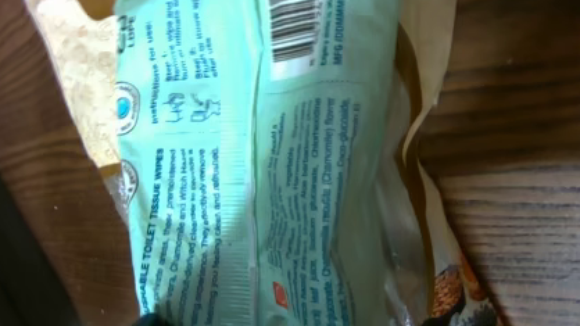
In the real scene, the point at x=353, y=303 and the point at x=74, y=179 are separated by 20 centimeters, point to point.
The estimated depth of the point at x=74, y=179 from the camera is 24 centimeters.
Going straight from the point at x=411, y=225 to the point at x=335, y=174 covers 4 centimeters.
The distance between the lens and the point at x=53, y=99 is 22 centimeters.
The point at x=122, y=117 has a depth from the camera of 11 centimeters.
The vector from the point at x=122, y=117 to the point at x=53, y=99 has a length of 13 centimeters.
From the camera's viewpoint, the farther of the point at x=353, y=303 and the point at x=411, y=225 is the point at x=411, y=225.
